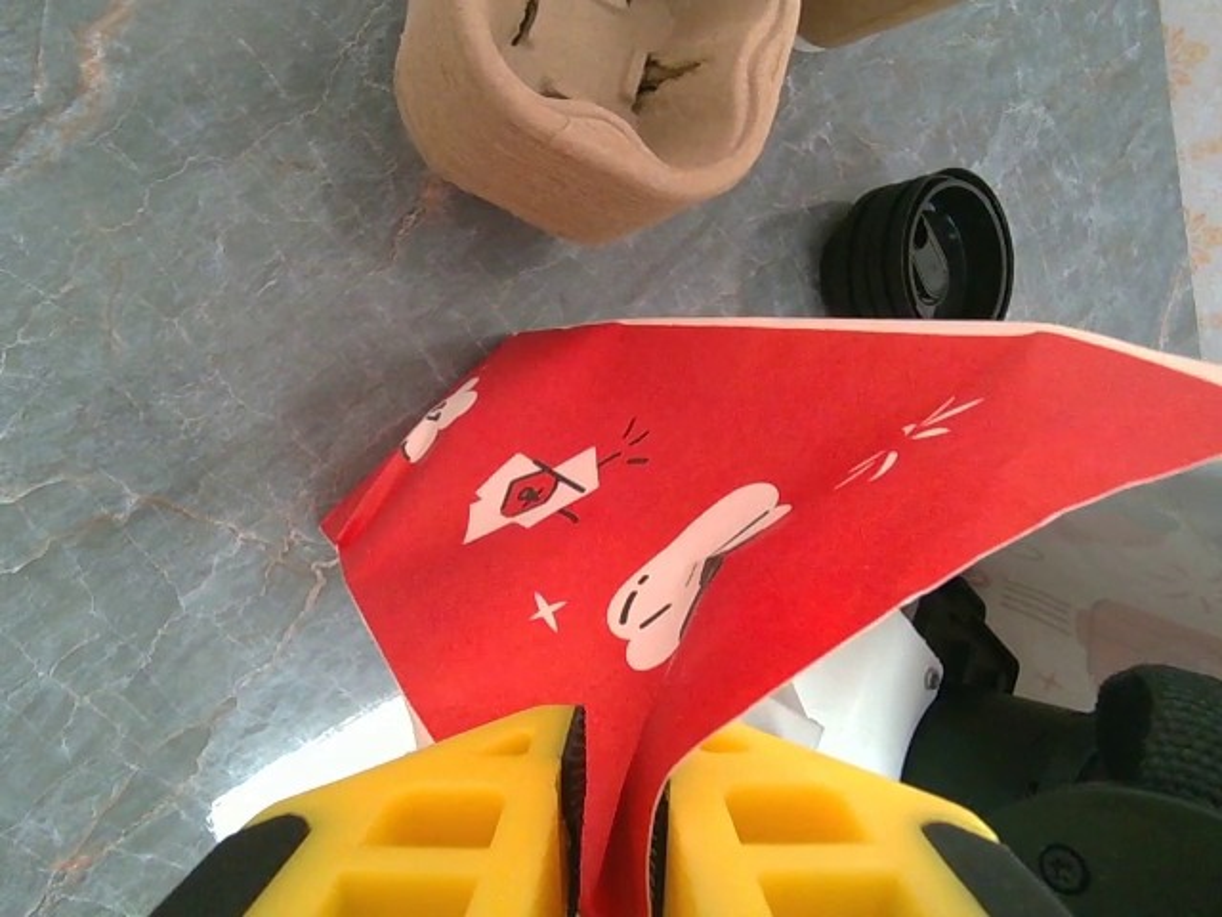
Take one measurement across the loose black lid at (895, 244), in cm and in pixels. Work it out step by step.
Physical size: about 9.4 cm
Opposite edges: (825, 244), (1011, 244)
Size in pixels = 1011 - 825 = 186 px
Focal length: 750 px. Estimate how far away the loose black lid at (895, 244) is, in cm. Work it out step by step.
Distance = focal length * physical size / size in pixels = 750 * 9.4 / 186 = 37.9 cm
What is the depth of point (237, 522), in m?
0.269
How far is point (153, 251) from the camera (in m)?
0.249
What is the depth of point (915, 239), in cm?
36.7
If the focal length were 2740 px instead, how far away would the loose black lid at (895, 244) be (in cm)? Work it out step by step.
Distance = focal length * physical size / size in pixels = 2740 * 9.4 / 186 = 138.5 cm
